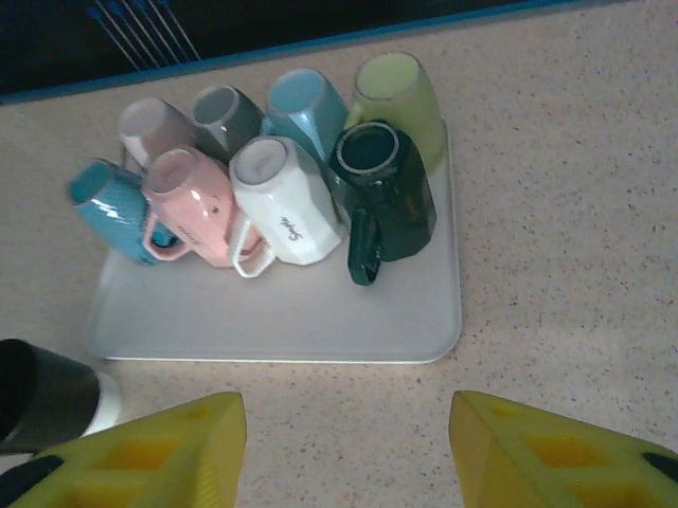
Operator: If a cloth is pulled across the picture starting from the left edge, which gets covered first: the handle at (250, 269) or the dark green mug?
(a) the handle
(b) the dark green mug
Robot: (a) the handle
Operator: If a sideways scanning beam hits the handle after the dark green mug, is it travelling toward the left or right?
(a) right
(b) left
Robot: (b) left
